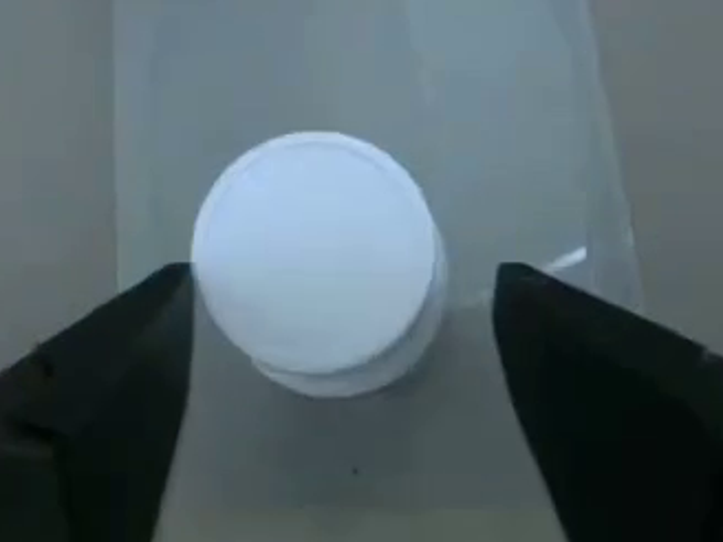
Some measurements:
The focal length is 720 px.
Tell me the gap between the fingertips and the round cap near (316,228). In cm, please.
1.7 centimeters
